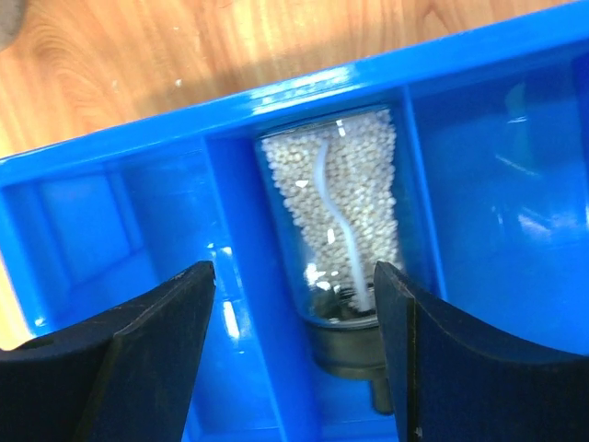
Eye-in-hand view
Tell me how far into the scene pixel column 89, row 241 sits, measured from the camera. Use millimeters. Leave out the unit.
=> 203
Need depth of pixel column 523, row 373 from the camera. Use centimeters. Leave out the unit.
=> 5
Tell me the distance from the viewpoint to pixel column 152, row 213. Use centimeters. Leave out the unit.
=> 24
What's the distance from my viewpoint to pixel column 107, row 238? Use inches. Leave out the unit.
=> 9
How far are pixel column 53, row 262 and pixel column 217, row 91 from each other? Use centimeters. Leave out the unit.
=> 12
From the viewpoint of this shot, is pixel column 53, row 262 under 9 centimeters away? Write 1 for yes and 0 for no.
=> 0
